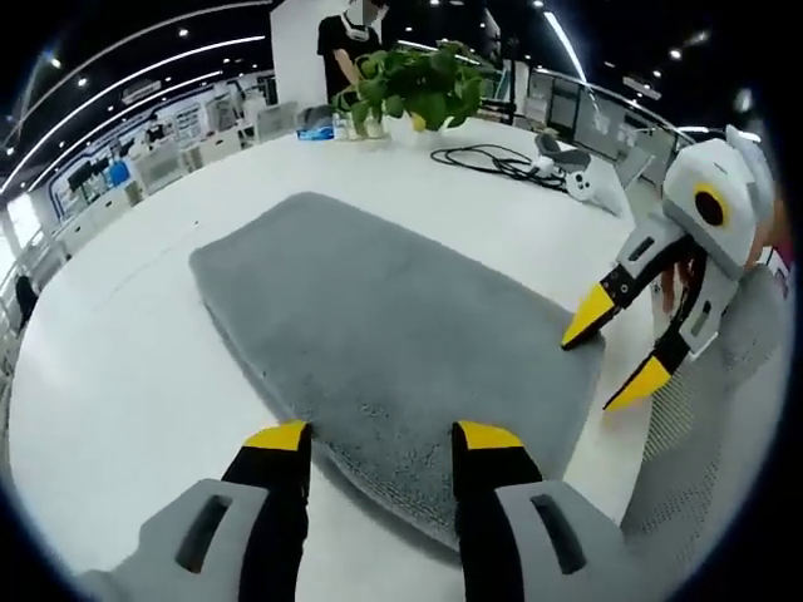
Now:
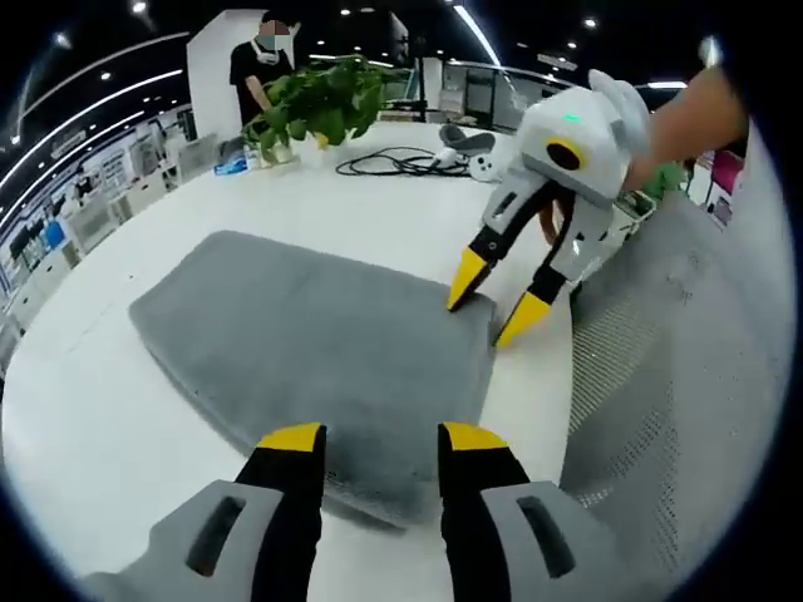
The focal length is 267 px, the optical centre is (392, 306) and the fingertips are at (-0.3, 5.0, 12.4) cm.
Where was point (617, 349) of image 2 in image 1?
[679, 407]
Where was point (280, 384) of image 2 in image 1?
[363, 373]
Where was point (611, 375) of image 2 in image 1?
[668, 432]
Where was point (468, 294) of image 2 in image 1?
[589, 333]
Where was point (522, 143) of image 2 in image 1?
[671, 184]
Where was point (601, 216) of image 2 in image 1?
[728, 287]
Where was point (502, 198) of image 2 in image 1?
[640, 241]
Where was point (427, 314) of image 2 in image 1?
[539, 336]
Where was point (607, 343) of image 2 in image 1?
[671, 399]
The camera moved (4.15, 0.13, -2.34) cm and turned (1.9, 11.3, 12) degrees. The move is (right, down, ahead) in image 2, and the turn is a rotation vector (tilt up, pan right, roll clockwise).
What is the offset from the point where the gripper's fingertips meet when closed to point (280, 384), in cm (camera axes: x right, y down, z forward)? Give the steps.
Match in image 1: (363, 373)
Lens distortion: too large to triangulate
Depth ≈ 16.1 cm
Right of the camera ≈ -7.5 cm
Down from the camera ≈ 5.2 cm
From the fingertips = (right, down, depth) − fingertips = (-7.5, 5.2, 16.1) − (-0.3, 5.0, 12.4) = (-7.2, 0.2, 3.7) cm
Is that point where the fingertips would close? no
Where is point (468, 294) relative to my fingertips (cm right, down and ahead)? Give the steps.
Match in image 1: (589, 333)
Lens distortion: too large to triangulate
Depth ≈ 21.0 cm
Right of the camera ≈ 6.2 cm
Down from the camera ≈ -1.0 cm
From the fingertips = (right, down, depth) − fingertips = (6.2, -1.0, 21.0) − (-0.3, 5.0, 12.4) = (6.5, -6.0, 8.6) cm
Is that point where the fingertips would close? no
